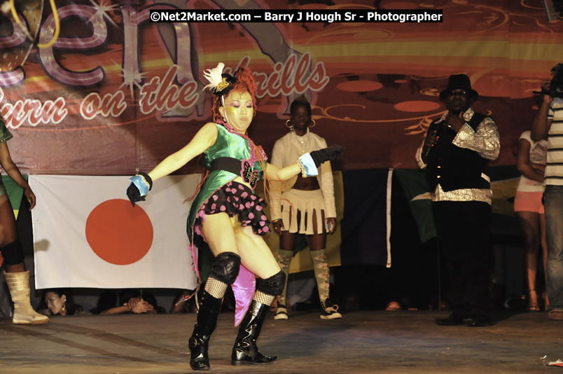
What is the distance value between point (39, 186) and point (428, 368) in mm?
6567

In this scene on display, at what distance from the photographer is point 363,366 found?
321 inches

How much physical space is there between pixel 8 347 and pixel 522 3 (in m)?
6.50

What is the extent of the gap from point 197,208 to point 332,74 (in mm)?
6050

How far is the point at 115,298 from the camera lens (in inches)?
562

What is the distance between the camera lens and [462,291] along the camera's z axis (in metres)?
11.9

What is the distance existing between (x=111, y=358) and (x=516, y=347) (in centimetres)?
242

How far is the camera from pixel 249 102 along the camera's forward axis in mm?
9062

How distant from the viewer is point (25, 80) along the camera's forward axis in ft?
46.5

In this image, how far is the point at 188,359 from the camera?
350 inches

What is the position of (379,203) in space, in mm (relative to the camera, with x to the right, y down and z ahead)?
(888, 149, 14156)

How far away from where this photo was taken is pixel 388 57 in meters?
14.4

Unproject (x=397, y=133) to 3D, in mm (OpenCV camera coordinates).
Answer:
(1066, -493, 14422)

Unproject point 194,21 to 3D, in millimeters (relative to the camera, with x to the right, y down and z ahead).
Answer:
(-798, -1515, 14352)

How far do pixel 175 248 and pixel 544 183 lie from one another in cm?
346

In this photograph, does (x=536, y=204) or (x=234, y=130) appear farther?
(x=536, y=204)

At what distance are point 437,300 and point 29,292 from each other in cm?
377

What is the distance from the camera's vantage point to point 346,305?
47.1 ft

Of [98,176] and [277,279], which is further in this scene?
[98,176]

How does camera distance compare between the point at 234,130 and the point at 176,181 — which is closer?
the point at 234,130

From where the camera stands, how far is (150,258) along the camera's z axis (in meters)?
13.9
